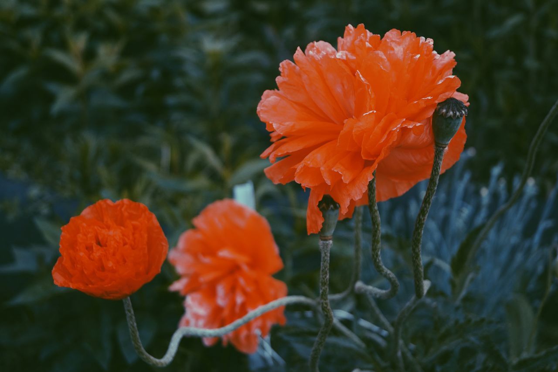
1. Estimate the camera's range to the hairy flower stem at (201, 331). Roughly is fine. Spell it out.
Forty-eight centimetres
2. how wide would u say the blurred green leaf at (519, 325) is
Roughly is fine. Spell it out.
Two centimetres
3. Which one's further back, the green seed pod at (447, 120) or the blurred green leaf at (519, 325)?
The blurred green leaf
